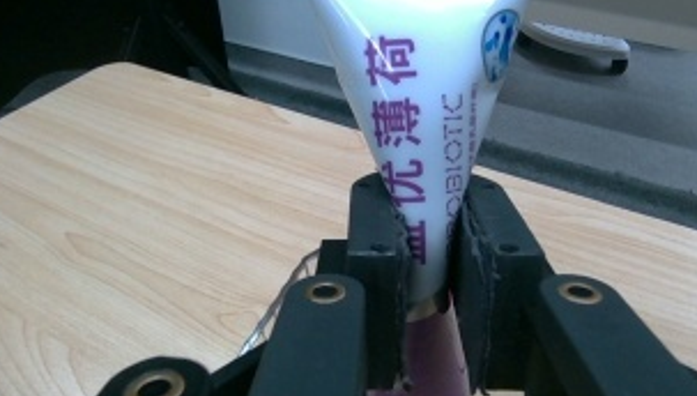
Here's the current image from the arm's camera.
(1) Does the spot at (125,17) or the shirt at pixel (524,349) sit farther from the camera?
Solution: Not in view
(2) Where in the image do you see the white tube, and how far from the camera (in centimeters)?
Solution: (422,54), 7.7 centimeters
